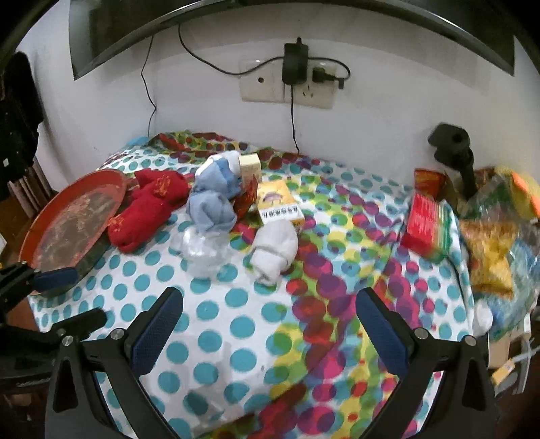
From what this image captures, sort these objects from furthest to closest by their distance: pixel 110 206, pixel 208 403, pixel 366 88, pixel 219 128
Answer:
pixel 219 128 > pixel 110 206 > pixel 366 88 > pixel 208 403

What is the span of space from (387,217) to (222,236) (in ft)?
0.790

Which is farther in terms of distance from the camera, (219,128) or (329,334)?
(219,128)

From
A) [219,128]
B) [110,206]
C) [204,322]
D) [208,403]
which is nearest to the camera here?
[208,403]

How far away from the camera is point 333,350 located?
6.51 inches

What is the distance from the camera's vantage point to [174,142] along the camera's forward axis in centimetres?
44.9

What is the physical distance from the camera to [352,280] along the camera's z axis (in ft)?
0.712

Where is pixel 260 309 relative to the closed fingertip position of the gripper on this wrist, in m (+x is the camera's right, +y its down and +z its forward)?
(-0.011, 0.043, 0.069)

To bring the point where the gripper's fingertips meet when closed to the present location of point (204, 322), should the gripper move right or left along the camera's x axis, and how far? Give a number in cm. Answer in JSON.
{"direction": "left", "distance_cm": 6.7}

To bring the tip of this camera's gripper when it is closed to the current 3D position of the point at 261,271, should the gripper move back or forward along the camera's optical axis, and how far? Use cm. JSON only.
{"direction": "forward", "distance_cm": 7.5}

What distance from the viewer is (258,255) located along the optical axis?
0.692 ft

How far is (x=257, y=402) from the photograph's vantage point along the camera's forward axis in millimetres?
122

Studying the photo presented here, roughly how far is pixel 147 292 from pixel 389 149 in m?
0.437

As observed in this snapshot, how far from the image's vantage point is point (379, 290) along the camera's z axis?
0.675 ft

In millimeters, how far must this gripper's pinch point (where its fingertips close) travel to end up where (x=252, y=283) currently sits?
95

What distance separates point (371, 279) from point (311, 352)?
0.099 meters

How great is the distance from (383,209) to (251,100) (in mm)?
303

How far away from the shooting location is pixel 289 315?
19.3 cm

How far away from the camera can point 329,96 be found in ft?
0.934

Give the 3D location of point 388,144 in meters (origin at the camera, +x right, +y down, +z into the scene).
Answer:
(0.215, -0.154, 0.307)

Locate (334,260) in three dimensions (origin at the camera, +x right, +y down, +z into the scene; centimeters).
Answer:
(7.7, 3.7, 23.7)

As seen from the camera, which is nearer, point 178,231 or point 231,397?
point 231,397

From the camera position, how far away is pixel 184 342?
172 millimetres

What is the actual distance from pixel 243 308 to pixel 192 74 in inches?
17.35

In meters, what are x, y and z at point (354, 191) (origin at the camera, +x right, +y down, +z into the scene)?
(0.142, -0.064, 0.324)

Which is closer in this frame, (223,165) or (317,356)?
(317,356)

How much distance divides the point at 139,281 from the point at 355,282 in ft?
0.844
